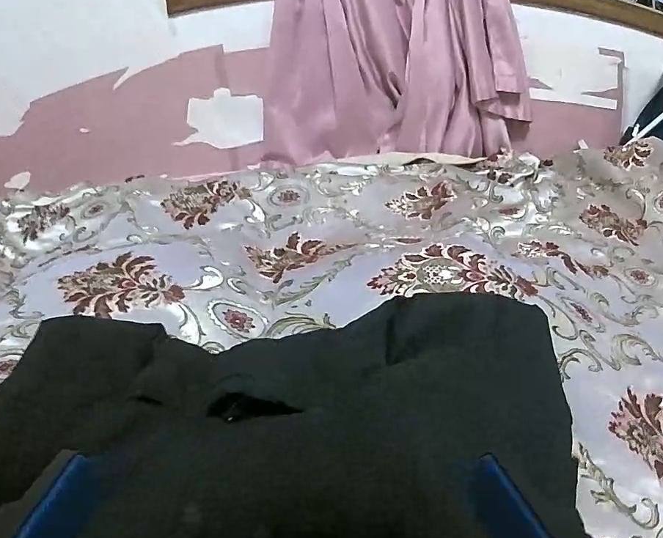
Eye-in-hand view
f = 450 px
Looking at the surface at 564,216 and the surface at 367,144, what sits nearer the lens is the surface at 564,216.
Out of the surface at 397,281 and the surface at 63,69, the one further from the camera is the surface at 63,69.
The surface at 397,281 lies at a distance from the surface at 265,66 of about 843 millimetres.
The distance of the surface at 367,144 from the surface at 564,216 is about 526 millimetres.
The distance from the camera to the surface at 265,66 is 1095 millimetres.
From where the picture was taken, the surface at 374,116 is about 1100 millimetres away.
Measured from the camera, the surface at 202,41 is 1063 millimetres away.
